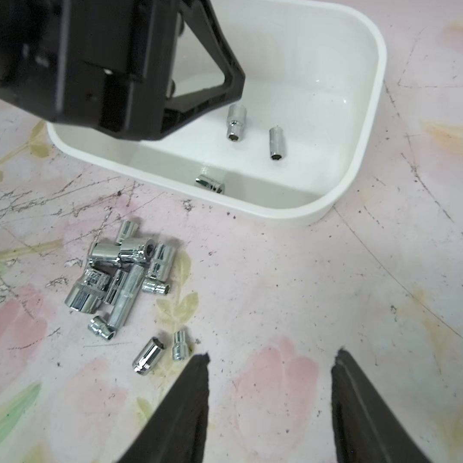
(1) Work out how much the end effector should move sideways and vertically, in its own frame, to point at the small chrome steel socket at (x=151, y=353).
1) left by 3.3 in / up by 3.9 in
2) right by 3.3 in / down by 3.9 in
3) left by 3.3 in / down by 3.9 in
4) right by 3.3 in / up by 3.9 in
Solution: 3
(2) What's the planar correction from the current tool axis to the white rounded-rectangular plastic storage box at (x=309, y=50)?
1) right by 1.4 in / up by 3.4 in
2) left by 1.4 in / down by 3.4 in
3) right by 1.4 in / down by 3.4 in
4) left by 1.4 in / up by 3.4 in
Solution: 1
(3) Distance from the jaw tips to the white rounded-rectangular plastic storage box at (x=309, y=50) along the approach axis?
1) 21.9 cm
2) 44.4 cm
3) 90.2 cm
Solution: 1
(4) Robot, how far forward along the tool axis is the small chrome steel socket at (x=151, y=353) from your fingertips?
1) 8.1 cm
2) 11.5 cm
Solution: 1
